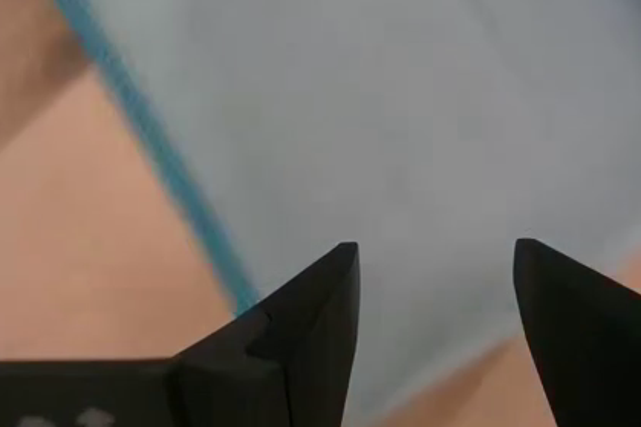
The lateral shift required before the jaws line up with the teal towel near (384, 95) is 0.01 m left.
